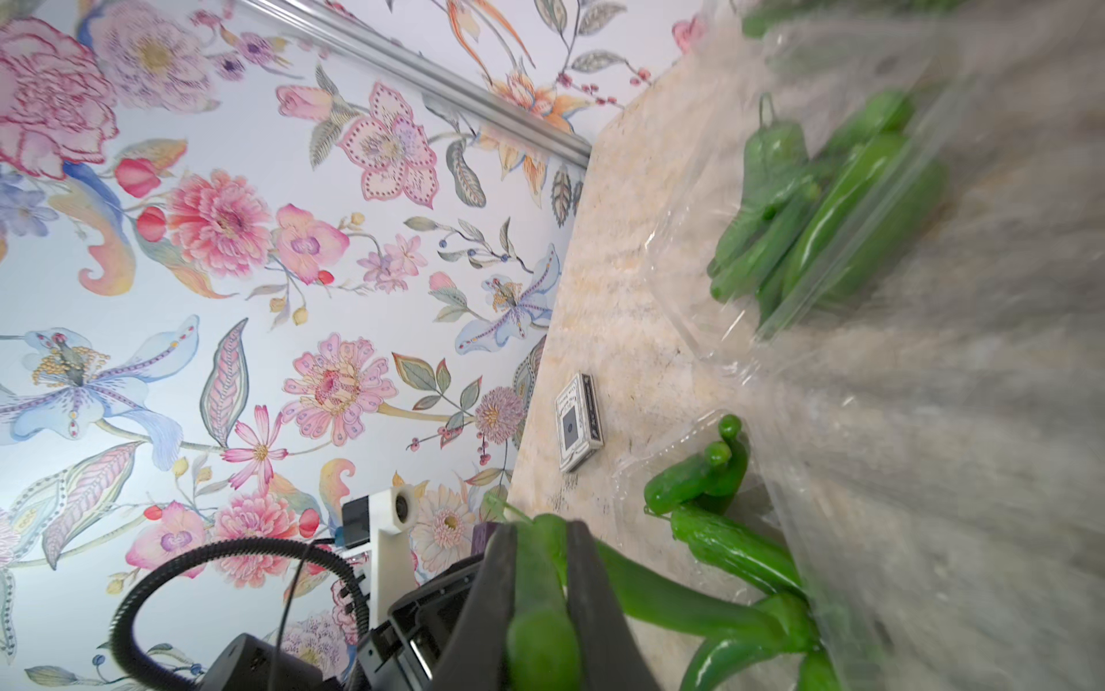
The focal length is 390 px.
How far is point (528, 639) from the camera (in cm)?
6.4
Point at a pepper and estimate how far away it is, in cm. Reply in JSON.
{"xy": [861, 174], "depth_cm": 18.3}
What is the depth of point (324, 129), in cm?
55.9
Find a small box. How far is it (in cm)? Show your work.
Location: (577, 406)
Endpoints: (575, 376), (582, 461)
Apparent size = √((582 − 575)² + (461 − 376)²) = 85 px
Actual size ≈ 9.1 cm
Depth = focal length × actual size / apparent size = 390 × 9.1 / 85 = 41.8 cm
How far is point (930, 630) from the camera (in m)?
0.16
